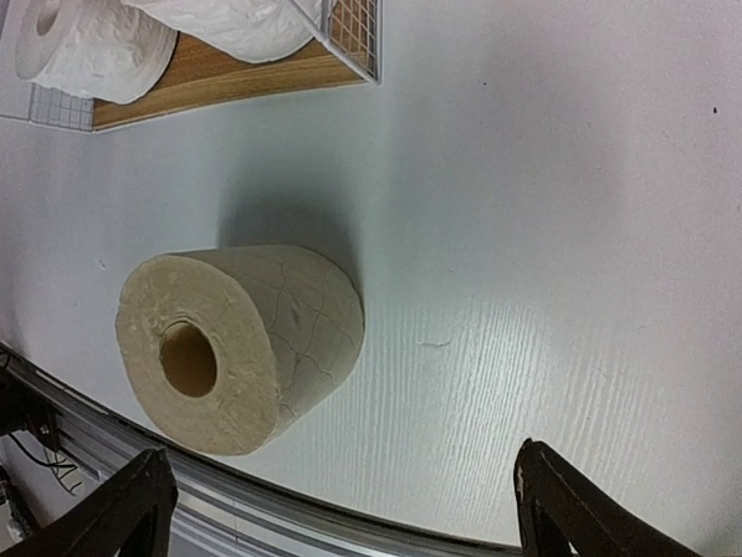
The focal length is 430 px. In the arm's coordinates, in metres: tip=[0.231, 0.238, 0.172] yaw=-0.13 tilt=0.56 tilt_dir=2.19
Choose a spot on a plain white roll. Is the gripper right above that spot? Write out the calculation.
Plain white roll: pixel (213, 0)
Going straight down, the gripper lands at: (454, 325)
Offset right in the picture ~ -0.103 m
Offset up in the picture ~ 0.184 m
Picture right, in the arm's axes = (cos(yaw), sin(yaw)) = (cos(-0.13), sin(-0.13)) = (0.992, -0.130)
Picture up, in the arm's axes = (-sin(yaw), cos(yaw)) = (0.130, 0.992)
Move = offset right * picture right + offset up * picture up = -0.103 * (0.992, -0.130) + 0.184 * (0.130, 0.992) = (-0.078, 0.196) m
Goal = tip + move = (0.231, 0.238) + (-0.078, 0.196) = (0.153, 0.434) m
Distance to move = sqrt((-0.078)**2 + 0.196**2) = 0.211 m
Lined up (within 0.02 m)? 0.211 >= 0.02, so no
